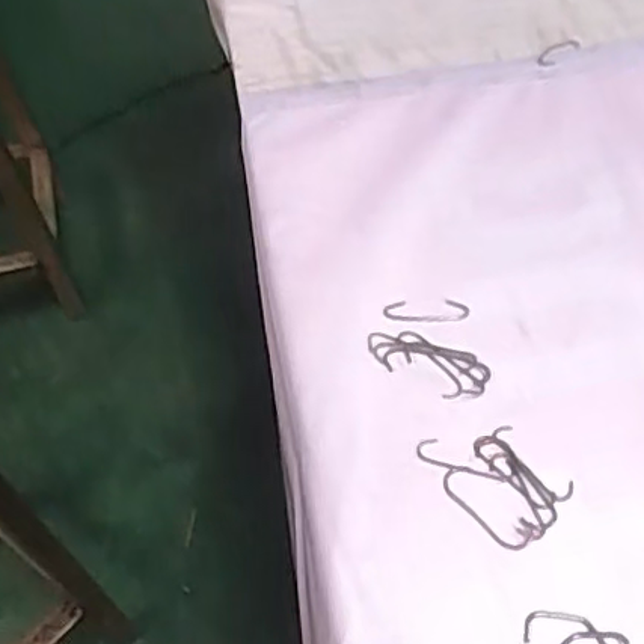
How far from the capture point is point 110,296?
1.50m

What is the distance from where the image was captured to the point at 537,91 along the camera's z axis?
20.03 inches

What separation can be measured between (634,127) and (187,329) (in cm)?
101.4

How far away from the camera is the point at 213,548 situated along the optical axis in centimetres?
114.5

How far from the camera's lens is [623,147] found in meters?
0.47

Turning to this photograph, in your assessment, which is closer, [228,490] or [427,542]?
[427,542]

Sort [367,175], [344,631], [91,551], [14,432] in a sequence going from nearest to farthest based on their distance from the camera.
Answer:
[344,631] → [367,175] → [91,551] → [14,432]

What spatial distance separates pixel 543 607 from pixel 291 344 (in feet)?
0.56

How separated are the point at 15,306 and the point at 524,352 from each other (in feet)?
3.91

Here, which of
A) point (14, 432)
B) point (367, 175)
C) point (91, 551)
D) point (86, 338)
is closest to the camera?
point (367, 175)

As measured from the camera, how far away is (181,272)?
1474 millimetres

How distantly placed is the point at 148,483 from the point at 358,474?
938 millimetres

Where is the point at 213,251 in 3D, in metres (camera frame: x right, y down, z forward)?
(-0.175, -0.113, 1.458)

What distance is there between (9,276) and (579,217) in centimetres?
113.6

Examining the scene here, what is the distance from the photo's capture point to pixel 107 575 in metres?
1.13

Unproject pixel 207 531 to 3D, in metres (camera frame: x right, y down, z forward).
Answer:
(-0.153, 0.282, 1.154)

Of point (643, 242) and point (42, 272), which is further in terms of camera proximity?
point (42, 272)

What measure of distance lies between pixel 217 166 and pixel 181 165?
87mm

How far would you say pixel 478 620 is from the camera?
31.7 centimetres

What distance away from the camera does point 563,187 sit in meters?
0.46

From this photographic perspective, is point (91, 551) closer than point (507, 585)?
No

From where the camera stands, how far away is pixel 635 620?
311 mm

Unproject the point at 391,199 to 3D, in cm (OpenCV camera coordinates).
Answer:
(3.9, -6.6, 47.8)
